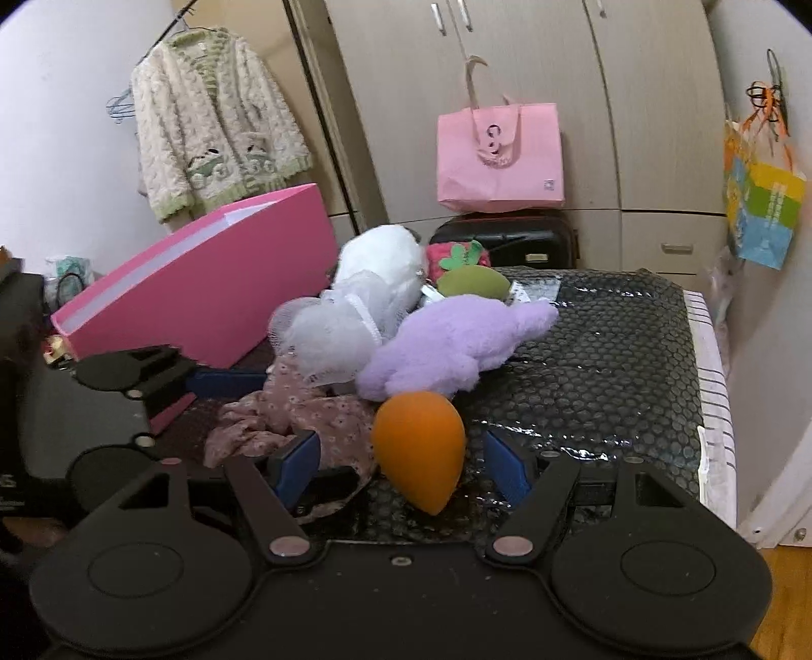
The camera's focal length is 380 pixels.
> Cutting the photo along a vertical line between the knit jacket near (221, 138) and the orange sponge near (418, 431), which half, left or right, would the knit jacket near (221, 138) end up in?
left
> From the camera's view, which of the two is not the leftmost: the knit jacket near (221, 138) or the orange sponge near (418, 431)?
the orange sponge
